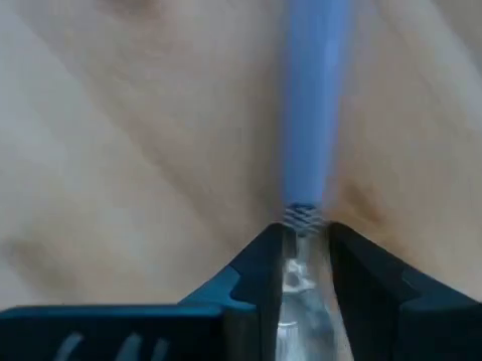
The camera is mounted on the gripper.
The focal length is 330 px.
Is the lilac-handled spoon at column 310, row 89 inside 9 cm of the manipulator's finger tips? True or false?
True.
